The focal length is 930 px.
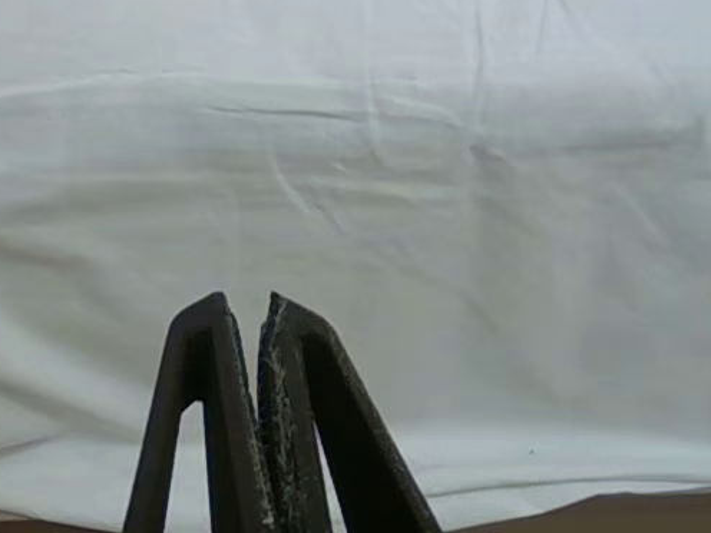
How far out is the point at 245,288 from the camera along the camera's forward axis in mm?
469

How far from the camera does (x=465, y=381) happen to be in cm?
53.2

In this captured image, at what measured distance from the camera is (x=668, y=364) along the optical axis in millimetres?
538

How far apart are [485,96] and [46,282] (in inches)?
8.88

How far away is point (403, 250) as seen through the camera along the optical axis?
1.553 feet

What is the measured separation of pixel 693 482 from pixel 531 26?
280 mm

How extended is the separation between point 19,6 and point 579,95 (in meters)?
0.263

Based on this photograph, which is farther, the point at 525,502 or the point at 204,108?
the point at 525,502

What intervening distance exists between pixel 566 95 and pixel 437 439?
204 millimetres

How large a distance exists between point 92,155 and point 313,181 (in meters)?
0.104

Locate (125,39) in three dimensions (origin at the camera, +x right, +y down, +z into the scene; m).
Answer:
(-0.108, -0.105, 0.431)

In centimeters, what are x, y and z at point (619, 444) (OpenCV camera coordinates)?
(14.9, 10.4, 56.3)

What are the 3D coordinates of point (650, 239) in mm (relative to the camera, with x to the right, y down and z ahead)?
(140, -11, 492)

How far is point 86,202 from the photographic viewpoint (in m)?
0.432

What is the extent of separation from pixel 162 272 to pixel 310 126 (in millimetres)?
102

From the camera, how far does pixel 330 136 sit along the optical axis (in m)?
0.439

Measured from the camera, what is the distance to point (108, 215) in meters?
0.436

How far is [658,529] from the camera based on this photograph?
0.737 m

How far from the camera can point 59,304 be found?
0.458m
